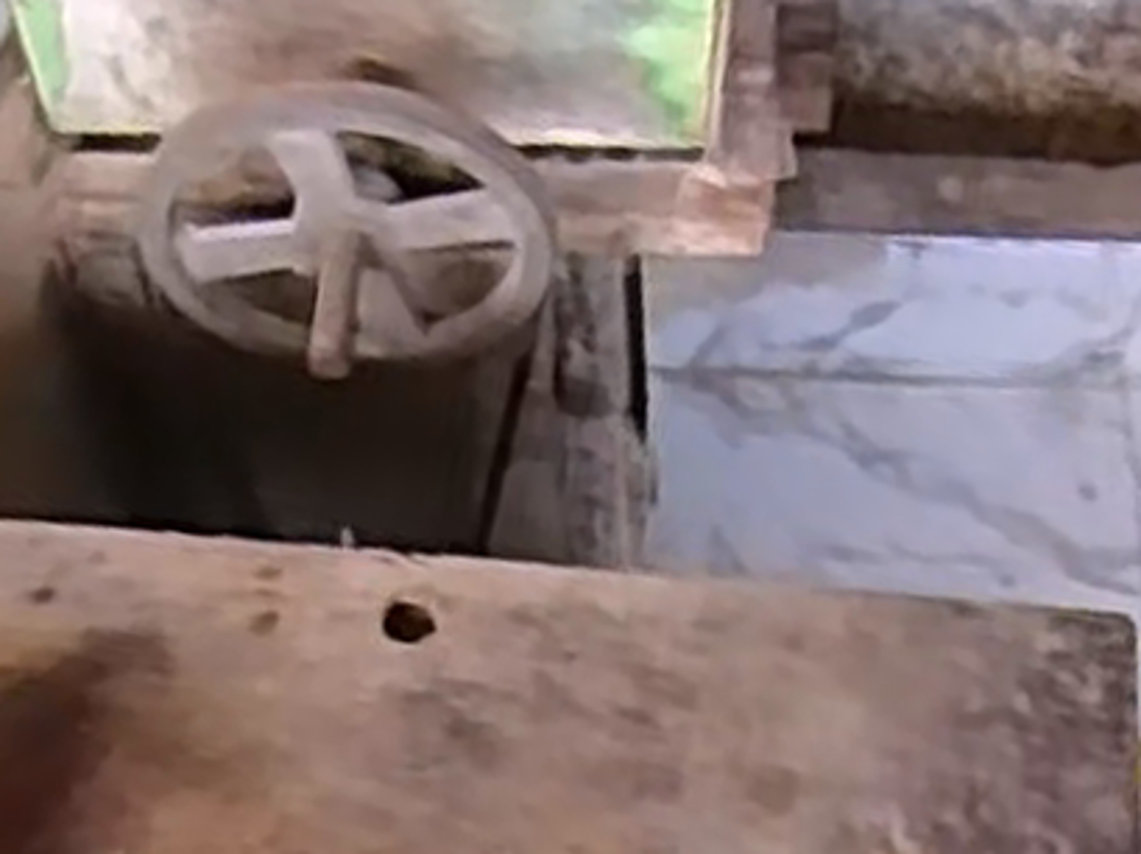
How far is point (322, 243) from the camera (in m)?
1.006
